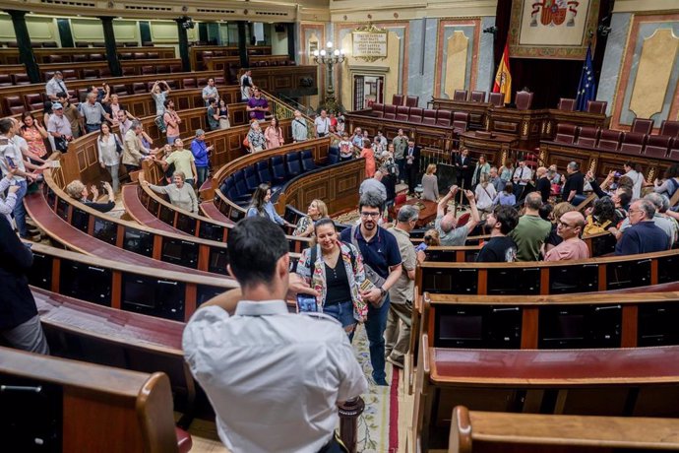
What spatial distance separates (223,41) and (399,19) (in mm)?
7421

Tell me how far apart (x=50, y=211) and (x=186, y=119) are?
17.6 feet

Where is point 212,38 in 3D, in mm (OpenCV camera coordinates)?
(-4874, -7170, 17188)

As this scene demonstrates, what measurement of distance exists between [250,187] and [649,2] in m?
9.10

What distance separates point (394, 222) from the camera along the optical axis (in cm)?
778

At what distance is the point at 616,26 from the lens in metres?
9.97

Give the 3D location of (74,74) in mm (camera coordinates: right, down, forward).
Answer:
(-5786, -3317, 9805)

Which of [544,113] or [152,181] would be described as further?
[544,113]

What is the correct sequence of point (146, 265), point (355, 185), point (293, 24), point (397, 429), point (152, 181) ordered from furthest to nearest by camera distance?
point (293, 24) → point (355, 185) → point (152, 181) → point (146, 265) → point (397, 429)

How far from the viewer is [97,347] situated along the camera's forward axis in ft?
7.08

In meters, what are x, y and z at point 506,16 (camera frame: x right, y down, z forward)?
(4.23, -5.33, 11.40)

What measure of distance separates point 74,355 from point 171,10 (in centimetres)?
1112

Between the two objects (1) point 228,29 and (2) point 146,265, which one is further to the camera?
(1) point 228,29

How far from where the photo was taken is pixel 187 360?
3.51 ft

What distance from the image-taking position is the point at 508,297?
217 cm

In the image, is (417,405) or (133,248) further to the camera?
(133,248)

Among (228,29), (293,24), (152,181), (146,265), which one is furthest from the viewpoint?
(228,29)

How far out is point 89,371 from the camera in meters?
1.02

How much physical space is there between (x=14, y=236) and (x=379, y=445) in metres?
1.91

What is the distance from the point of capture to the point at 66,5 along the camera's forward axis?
9.34m

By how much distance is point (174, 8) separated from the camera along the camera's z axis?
11.2m

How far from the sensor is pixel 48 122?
6.34 metres

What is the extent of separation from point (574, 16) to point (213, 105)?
8450mm
